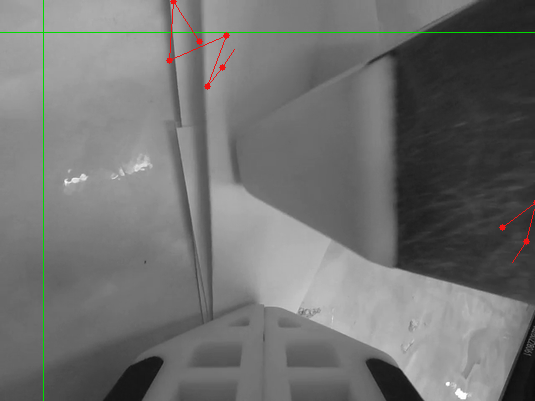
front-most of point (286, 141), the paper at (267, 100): Point (286, 141).
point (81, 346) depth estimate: 6.7 cm.
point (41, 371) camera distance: 6.3 cm.
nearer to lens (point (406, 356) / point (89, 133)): Point (89, 133).
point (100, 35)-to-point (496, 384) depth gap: 18.7 cm.
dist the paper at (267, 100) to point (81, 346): 7.7 cm.
